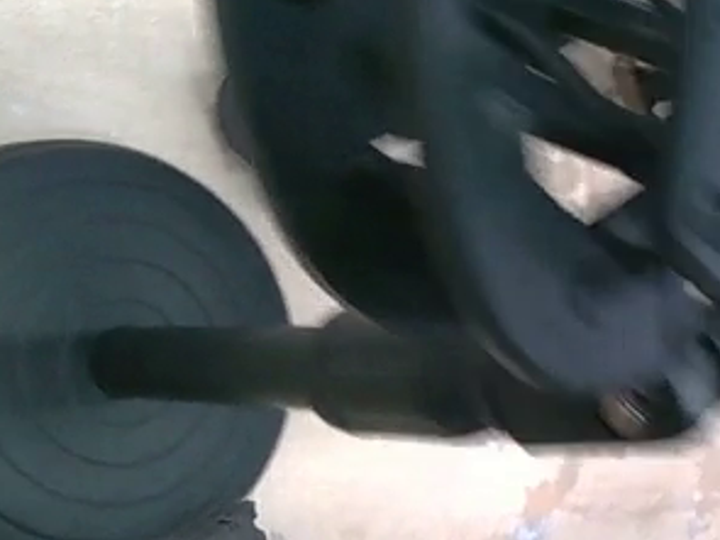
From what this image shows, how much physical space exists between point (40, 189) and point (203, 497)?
0.289ft

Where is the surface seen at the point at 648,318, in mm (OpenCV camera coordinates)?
(36, 6, 129)

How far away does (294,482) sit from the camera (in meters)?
0.326

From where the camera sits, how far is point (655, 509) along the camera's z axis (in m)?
0.442

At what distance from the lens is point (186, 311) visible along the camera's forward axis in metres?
0.291

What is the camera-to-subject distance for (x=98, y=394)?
27.5cm

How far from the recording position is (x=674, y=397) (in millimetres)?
140

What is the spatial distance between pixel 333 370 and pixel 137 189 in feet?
0.353

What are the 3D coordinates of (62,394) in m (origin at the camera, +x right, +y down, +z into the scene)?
(-0.068, 0.030, 0.269)

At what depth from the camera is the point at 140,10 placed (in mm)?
307

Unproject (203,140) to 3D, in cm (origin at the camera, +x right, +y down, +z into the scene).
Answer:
(-4.1, -3.5, 31.5)

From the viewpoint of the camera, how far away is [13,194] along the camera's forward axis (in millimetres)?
267

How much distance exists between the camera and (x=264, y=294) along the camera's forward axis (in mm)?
308

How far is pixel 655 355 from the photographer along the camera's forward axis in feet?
0.437
